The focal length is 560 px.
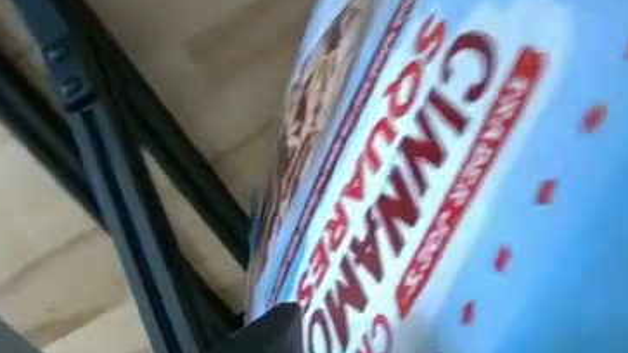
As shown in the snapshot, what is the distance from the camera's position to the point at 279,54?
1.114 feet

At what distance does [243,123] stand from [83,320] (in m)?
0.197

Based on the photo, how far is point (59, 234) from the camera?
382mm

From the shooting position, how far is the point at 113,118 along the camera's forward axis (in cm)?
27.8

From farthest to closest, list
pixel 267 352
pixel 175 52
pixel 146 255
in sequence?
1. pixel 175 52
2. pixel 146 255
3. pixel 267 352

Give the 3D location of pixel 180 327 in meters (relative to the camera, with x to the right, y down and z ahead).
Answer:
(-0.058, 0.066, 0.246)

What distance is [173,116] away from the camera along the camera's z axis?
1.156 ft

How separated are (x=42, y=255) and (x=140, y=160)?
0.521 ft

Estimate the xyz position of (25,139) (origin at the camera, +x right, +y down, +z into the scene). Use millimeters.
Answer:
(-163, -20, 336)

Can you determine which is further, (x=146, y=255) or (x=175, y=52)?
(x=175, y=52)

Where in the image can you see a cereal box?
[500, 208]

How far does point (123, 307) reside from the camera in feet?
1.363

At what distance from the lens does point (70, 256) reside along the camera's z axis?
0.391m

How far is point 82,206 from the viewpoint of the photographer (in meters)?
0.359

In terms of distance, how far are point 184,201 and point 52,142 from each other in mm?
82

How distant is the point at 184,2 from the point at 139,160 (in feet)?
0.323

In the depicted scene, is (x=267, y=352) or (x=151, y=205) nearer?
(x=267, y=352)

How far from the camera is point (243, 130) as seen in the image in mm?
360
